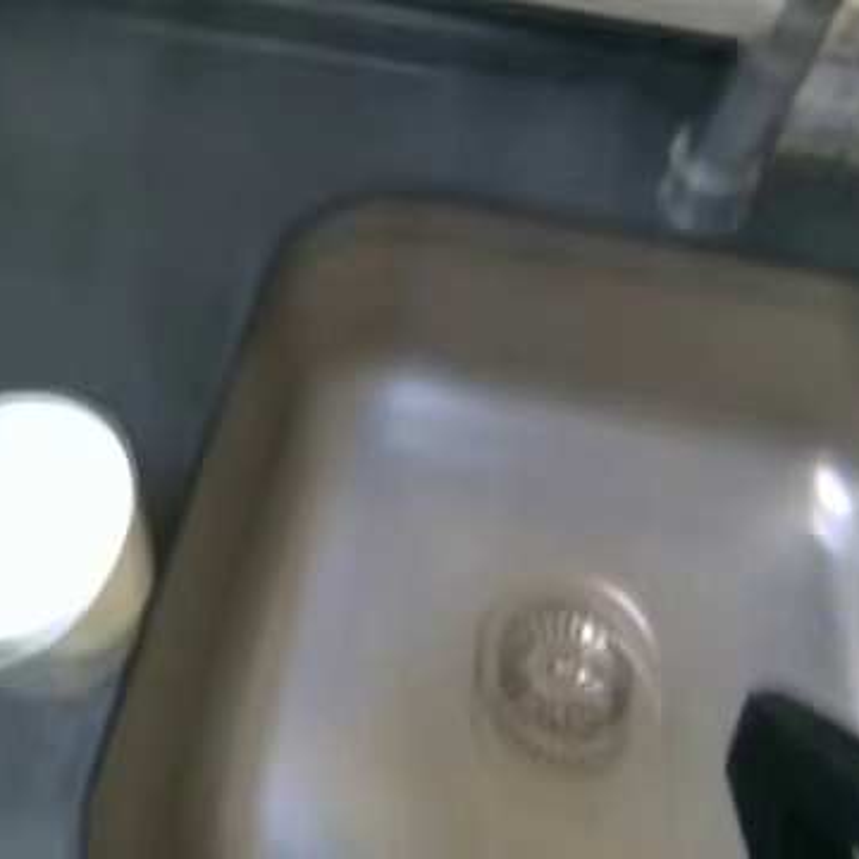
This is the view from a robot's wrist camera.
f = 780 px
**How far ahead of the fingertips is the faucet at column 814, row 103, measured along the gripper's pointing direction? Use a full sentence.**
The gripper's remaining advance to be level with the faucet at column 814, row 103 is 34.3 cm.

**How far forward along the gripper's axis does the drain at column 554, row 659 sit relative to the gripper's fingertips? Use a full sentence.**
The approach-axis offset between the TCP and the drain at column 554, row 659 is 30.0 cm.

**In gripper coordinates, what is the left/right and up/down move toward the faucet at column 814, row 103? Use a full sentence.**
The sideways and vertical offset from the gripper's axis to the faucet at column 814, row 103 is 21.8 cm to the right and 4.0 cm up.

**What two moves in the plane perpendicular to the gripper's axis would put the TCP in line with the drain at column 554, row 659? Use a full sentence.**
In gripper coordinates, pointing the fingers straight at the drain at column 554, row 659 calls for a shift of 12.2 cm to the right and 28.2 cm down.

